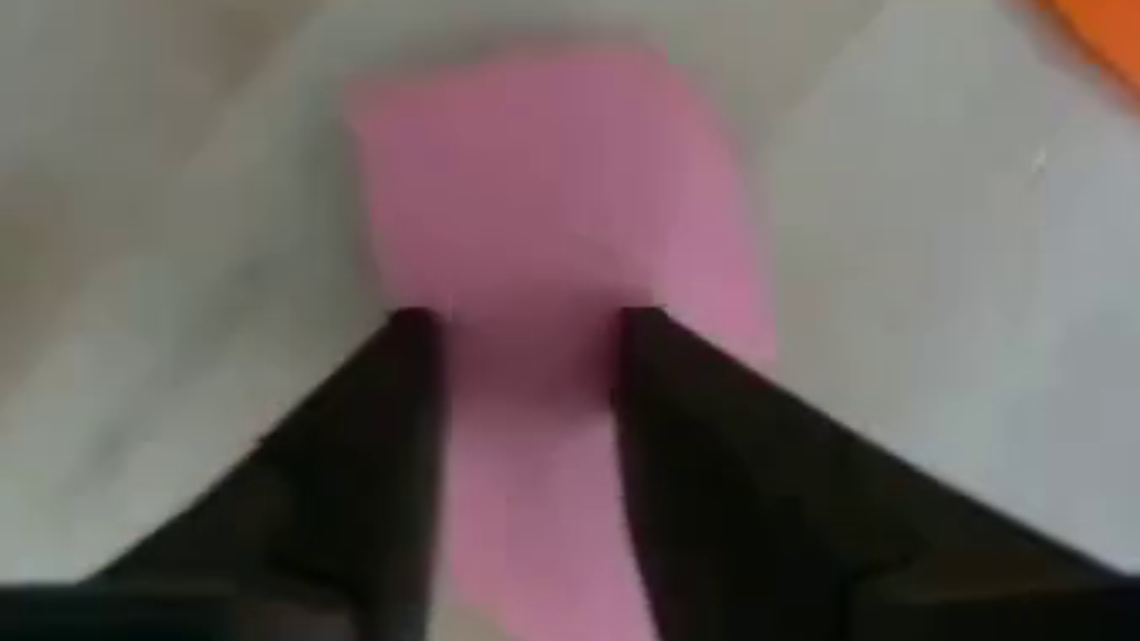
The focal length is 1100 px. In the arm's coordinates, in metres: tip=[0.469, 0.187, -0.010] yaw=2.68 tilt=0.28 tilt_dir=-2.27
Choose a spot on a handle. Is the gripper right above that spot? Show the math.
Handle: pixel (534, 389)
Going straight down, the gripper lands at: (554, 365)
Error right in the picture ≈ -0.003 m
Error up in the picture ≈ 0.001 m
Picture right, in the arm's axes = (cos(yaw), sin(yaw)) = (cos(2.68), sin(2.68)) = (-0.895, 0.445)
Picture up, in the arm's axes = (-sin(yaw), cos(yaw)) = (-0.445, -0.895)
Move = error right * picture right + error up * picture up = -0.003 * (-0.895, 0.445) + 0.001 * (-0.445, -0.895) = (0.002, -0.002) m
Goal = tip + move = (0.469, 0.187) + (0.002, -0.002) = (0.471, 0.185) m
Distance to move = sqrt(0.002^2 + (-0.002)^2) = 0.003 m
Lined up (within 0.02 m)? 0.003 < 0.02, so yes
